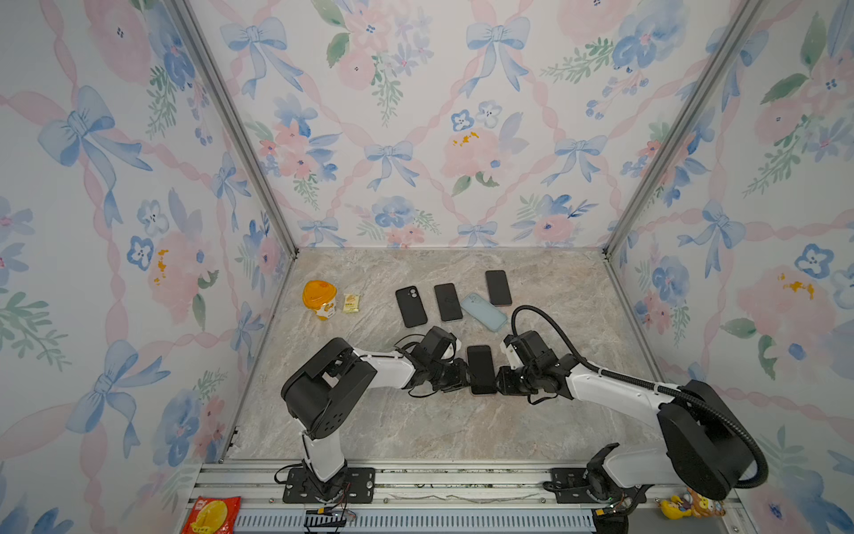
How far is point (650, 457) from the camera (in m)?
0.540
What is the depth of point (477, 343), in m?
0.997
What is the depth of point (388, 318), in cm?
104.7
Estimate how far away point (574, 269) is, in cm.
118.3
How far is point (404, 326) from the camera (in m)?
1.027
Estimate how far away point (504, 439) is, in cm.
82.7
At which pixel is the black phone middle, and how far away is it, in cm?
(449, 305), 107.0 cm
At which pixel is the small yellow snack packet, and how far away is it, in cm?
(351, 301), 106.9 cm
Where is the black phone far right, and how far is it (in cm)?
(499, 294), 109.7 cm
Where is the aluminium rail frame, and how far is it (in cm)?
(516, 497), 74.8 cm
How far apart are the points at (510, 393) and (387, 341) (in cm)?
39.5
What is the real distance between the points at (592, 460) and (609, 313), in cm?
51.2
